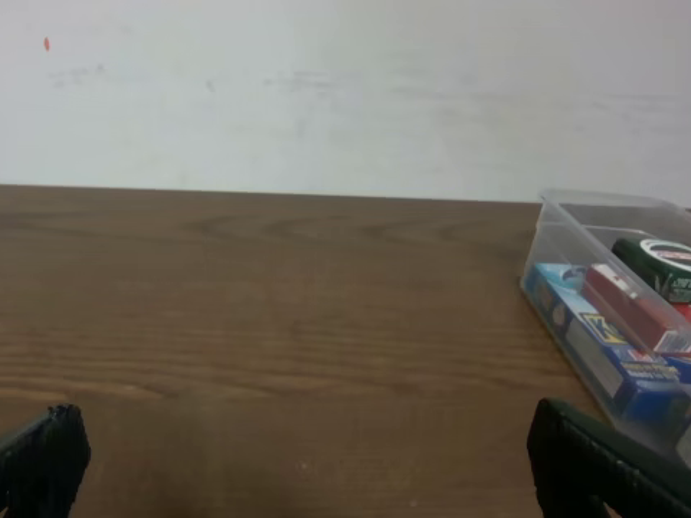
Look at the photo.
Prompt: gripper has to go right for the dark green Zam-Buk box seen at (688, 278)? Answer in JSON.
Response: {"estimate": true}

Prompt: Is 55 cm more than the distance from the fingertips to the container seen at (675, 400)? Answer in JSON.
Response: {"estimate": true}

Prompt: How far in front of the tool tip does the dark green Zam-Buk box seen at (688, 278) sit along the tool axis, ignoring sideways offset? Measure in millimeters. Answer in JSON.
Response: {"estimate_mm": 223}

